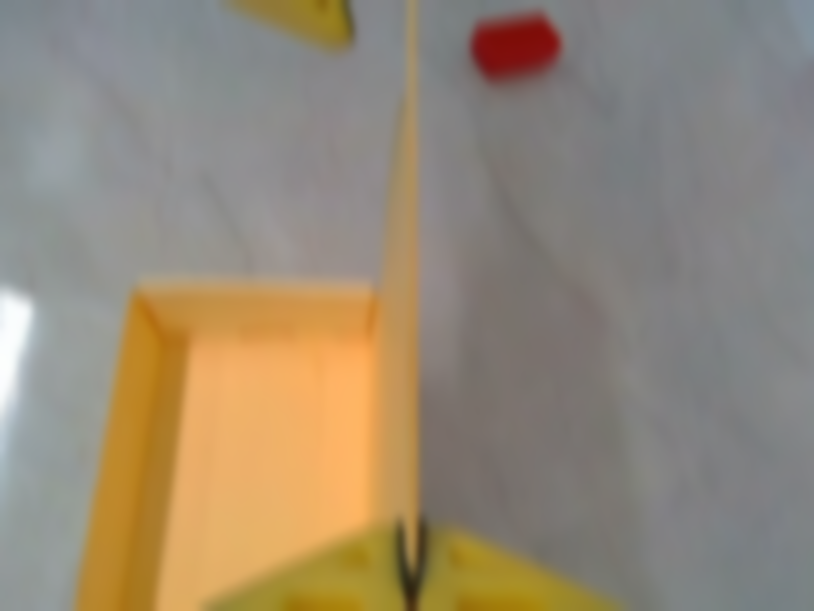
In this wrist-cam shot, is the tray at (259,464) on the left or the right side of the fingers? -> left
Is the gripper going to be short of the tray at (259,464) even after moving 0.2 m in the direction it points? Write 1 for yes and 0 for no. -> 0
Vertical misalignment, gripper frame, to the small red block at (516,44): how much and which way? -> up: 0.090 m
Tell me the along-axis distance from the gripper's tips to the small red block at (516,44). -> 0.407 m
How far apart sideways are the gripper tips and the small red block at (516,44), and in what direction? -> right: 0.079 m
